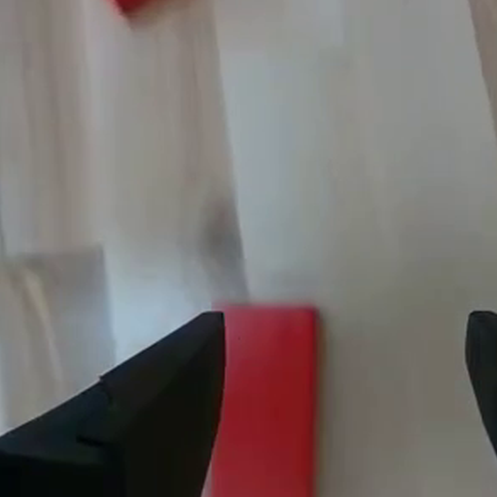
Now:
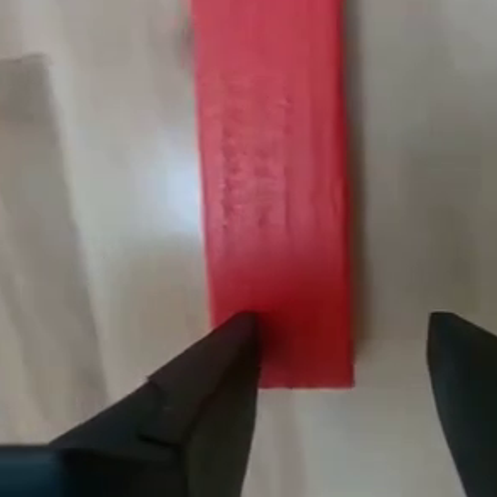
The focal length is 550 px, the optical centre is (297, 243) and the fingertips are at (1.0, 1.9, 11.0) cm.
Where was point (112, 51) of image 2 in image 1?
[152, 242]
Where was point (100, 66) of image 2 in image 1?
[143, 254]
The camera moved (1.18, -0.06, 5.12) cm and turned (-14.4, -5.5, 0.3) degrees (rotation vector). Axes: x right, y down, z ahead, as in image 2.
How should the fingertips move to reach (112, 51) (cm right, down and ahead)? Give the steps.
Match in image 1: (152, 242)
Lens distortion: small
Corrected for the turn = (152, 242) rotated by (14.4, 5.5, -0.3) degrees = (203, 103)
Disparity in x = 203 - 112 = 91 px
Pixels from centre = 203 - 297 = -94 px
Depth = (focal length × move right - pixels from centre × move ahead) / disparity = (550 × 1.18 - (-94) × 5.12) / 91 = (649 - (-481.28)) / 91 = 1130.28 / 91 = 12.4 cm
Right of the camera = (x - centre x) × depth / focal length = (112 - 297) × 12.4 / 550 = -4.2 cm
Down from the camera = (y - centre y) × depth / focal length = (51 - 243) × 12.4 / 550 = -4.3 cm
From the fingertips = (right, down, depth) - fingertips = (-4.2, -4.3, 12.4) - (1.0, 1.9, 11.0) = (-5.2, -6.2, 1.4) cm
Between the fingers? no
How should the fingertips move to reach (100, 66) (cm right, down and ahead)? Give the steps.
Match in image 1: (143, 254)
Lens distortion: small
Corrected for the turn = (143, 254) rotated by (14.4, 5.5, -0.3) degrees = (195, 115)
Disparity in x = 195 - 100 = 95 px
Pixels from centre = 195 - 297 = -102 px
Depth = (focal length × move right - pixels from centre × move ahead) / disparity = (550 × 1.18 - (-102) × 5.12) / 95 = (649 - (-522.24)) / 95 = 1171.24 / 95 = 12.3 cm
Right of the camera = (x - centre x) × depth / focal length = (100 - 297) × 12.3 / 550 = -4.4 cm
Down from the camera = (y - centre y) × depth / focal length = (66 - 243) × 12.3 / 550 = -4.0 cm
From the fingertips = (right, down, depth) - fingertips = (-4.4, -4.0, 12.3) - (1.0, 1.9, 11.0) = (-5.4, -5.9, 1.3) cm
Between the fingers? no
